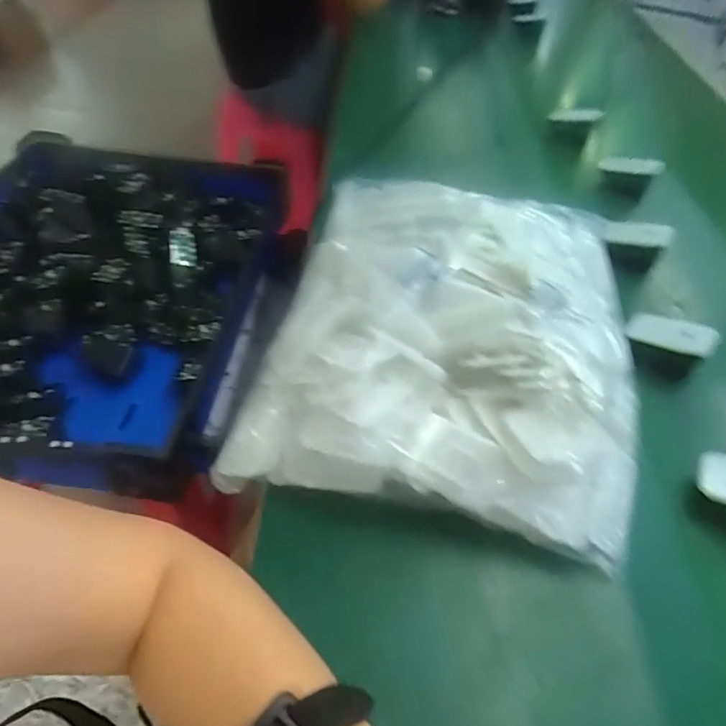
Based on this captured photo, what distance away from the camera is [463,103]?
1123 mm

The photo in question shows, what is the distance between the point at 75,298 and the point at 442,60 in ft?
2.727

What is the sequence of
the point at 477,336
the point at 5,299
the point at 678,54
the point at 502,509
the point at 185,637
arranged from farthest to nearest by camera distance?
the point at 678,54 → the point at 5,299 → the point at 477,336 → the point at 502,509 → the point at 185,637

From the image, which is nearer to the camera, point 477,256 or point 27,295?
point 477,256

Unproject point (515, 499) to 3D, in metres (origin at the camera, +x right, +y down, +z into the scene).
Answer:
(0.098, 0.087, 0.329)

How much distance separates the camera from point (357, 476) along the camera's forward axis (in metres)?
0.334

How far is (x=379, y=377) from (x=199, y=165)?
663 millimetres

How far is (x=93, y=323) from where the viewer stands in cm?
65.8

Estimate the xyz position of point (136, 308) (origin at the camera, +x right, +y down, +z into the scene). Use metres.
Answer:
(-0.301, -0.073, 0.682)

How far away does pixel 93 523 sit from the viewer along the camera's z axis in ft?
0.844

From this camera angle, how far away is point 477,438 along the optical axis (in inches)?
12.71

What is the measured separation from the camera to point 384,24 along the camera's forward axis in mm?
942

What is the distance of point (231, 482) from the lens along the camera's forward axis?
344mm

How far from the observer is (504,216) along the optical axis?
40.7 cm

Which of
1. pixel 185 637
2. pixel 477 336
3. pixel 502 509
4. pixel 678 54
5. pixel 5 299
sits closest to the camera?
pixel 185 637

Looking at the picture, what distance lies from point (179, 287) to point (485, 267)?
1.586 ft

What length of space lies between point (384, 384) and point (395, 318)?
0.047 m

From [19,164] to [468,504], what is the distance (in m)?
0.873

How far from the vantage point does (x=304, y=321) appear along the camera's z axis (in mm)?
381

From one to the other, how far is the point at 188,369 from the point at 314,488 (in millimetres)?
328

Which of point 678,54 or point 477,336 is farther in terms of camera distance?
point 678,54

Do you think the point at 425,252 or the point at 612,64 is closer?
the point at 425,252

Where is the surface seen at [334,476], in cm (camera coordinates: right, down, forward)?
(-1.9, 7.5, 33.9)
